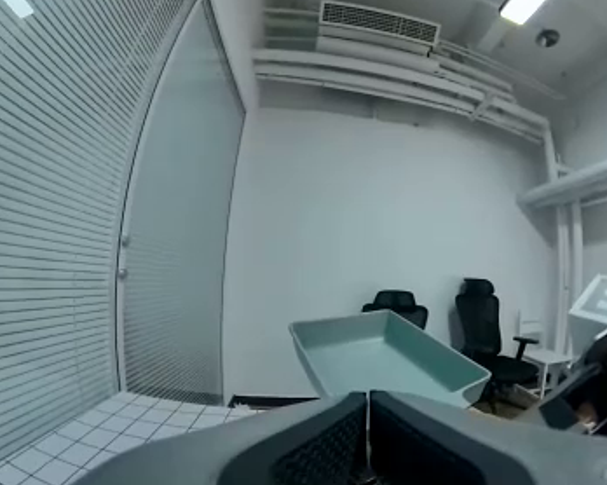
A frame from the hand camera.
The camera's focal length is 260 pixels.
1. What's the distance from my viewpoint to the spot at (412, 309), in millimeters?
1888 mm
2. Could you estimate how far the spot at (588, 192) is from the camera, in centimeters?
149.6 cm
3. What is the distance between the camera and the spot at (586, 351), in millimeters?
86 mm
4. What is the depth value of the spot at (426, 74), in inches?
72.7 in
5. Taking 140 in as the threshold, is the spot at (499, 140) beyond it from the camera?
nope
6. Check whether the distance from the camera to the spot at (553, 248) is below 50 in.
nope
